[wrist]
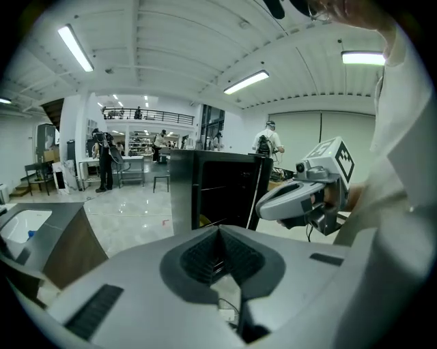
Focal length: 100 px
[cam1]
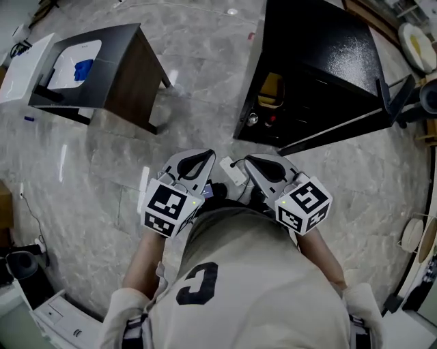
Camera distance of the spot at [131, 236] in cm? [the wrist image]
92.7

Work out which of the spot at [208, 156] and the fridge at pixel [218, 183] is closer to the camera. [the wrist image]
spot at [208, 156]

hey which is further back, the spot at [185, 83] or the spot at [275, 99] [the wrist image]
spot at [275, 99]

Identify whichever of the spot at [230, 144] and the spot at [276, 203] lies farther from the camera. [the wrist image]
spot at [230, 144]

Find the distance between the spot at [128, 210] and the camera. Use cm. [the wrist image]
135.2

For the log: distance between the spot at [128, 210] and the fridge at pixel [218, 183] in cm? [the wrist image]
180.1

